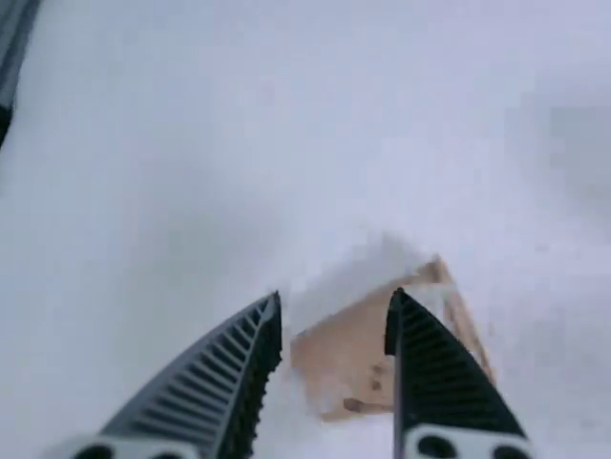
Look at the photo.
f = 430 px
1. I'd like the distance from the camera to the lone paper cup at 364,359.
The camera sees the lone paper cup at 364,359 at a depth of 10.2 inches.
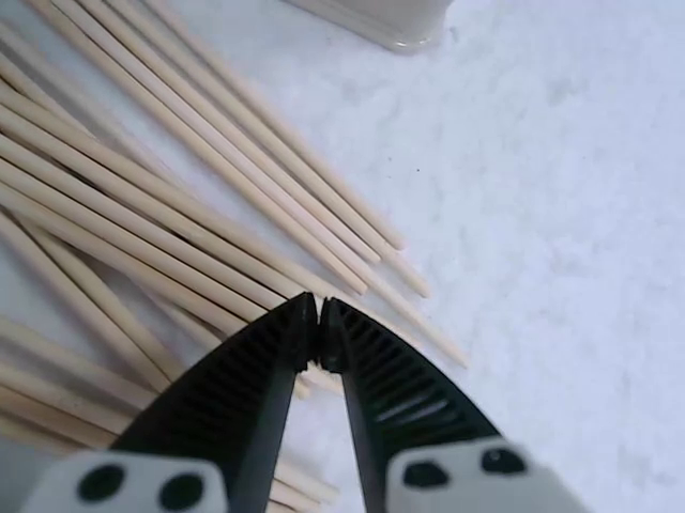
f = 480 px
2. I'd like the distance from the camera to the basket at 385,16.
The camera sees the basket at 385,16 at a depth of 7.1 inches.
